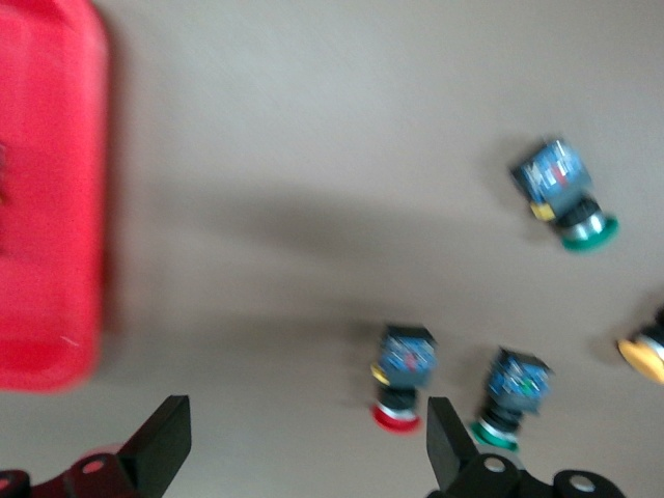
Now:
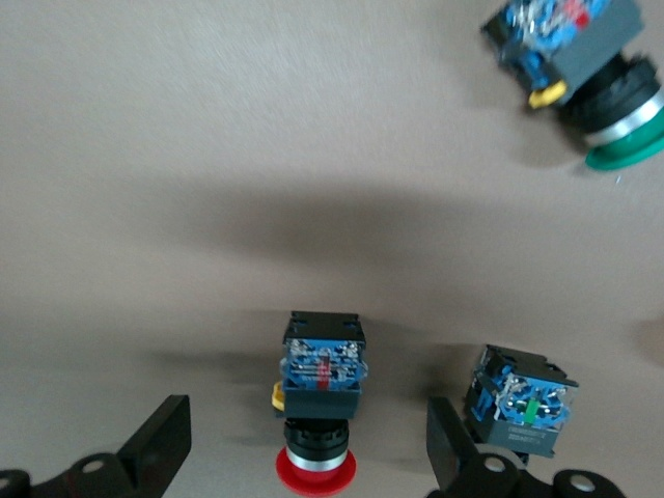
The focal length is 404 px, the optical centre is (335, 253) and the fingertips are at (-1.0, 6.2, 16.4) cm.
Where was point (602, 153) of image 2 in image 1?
[572, 242]
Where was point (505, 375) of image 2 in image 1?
[512, 364]
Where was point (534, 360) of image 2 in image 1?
[528, 357]
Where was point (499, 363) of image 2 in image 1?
[507, 357]
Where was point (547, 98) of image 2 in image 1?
[543, 215]
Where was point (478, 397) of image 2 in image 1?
[494, 379]
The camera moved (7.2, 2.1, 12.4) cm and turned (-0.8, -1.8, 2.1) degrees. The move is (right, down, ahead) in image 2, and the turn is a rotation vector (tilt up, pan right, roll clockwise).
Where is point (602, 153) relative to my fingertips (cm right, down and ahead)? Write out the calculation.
In image 1: (572, 242)
Lens distortion: small
Without the rotation = (572, 242) rotated by (0.8, 1.8, -2.1) degrees = (589, 227)
Shift in y = 227 - 153 = 74 px
Pixels from centre = 227 - 253 = -26 px
Depth = (focal length · move down - pixels from centre · move ahead) / shift = (404 · 2.1 - (-26) · 12.4) / 74 = (848.4 - (-322.4)) / 74 = 1170.8 / 74 = 15.8 cm
Right of the camera ≈ 10.6 cm
Down from the camera ≈ -4.0 cm
Offset = (right, down, depth) - fingertips = (10.6, -4.0, 15.8) - (-1.0, 6.2, 16.4) = (11.6, -10.2, -0.6) cm
If I closed now, would that point be between the fingertips? no
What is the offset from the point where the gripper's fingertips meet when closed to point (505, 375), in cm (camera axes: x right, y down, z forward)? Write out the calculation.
In image 1: (512, 364)
Lens distortion: small
Without the rotation = (512, 364) rotated by (0.8, 1.8, -2.1) degrees = (531, 353)
Shift in x = 531 - 505 = 26 px
Pixels from centre = 531 - 335 = 196 px
Depth = (focal length · move right - pixels from centre · move ahead) / shift = (404 · 7.2 - 196 · 12.4) / 26 = (2908.8 - 2430.4) / 26 = 478.4 / 26 = 18.4 cm
Right of the camera = (x - centre x) · depth / focal length = (505 - 335) · 18.4 / 404 = 7.7 cm
Down from the camera = (y - centre y) · depth / focal length = (375 - 253) · 18.4 / 404 = 5.6 cm
Offset = (right, down, depth) - fingertips = (7.7, 5.6, 18.4) - (-1.0, 6.2, 16.4) = (8.7, -0.6, 2.0) cm
If I closed now, would that point be between the fingertips? no
